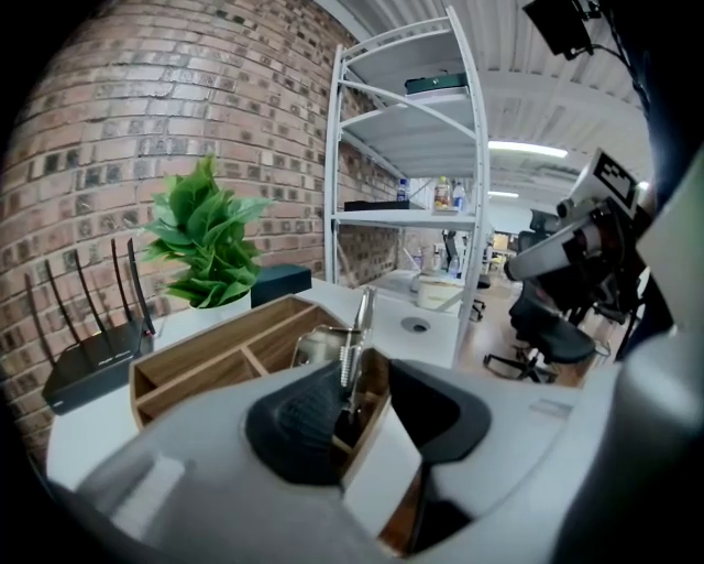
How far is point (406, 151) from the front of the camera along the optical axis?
2.569 ft

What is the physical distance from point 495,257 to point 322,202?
228.57 inches

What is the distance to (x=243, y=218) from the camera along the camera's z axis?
0.201 m

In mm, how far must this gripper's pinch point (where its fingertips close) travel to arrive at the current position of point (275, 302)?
138

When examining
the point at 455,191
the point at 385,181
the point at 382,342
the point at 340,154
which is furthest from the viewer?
the point at 385,181

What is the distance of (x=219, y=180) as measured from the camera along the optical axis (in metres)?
0.346

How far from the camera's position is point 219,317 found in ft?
0.656

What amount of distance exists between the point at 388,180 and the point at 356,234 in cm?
58.3

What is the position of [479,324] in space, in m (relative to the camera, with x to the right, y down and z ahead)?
(1.492, 0.530, 1.727)

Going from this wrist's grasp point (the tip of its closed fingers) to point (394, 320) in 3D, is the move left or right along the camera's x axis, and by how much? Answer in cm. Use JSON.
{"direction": "right", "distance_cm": 7.8}

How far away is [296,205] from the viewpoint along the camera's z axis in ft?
1.905

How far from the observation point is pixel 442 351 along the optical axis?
0.266 metres

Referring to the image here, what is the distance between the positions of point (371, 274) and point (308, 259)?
542 millimetres

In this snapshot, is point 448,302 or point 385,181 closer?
point 448,302

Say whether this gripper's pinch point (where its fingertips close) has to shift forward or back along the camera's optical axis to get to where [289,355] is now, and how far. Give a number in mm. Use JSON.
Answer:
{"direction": "forward", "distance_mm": 47}

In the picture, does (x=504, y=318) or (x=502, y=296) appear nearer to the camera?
(x=504, y=318)

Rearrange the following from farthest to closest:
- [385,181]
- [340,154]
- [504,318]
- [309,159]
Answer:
[504,318], [385,181], [340,154], [309,159]

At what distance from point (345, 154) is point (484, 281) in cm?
190.7

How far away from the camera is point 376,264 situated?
1175 millimetres

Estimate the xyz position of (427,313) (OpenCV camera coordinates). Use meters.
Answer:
(0.179, 0.082, 0.400)

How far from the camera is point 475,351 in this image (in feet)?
4.219

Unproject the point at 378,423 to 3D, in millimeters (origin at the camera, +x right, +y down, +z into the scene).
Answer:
(17, 108, 102)

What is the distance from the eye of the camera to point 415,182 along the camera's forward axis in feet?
4.831

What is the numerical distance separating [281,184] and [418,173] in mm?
1097

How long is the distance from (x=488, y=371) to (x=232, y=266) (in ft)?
5.573

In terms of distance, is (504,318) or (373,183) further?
(504,318)

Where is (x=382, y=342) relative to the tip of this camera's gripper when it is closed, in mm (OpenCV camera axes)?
(39, 60, 186)
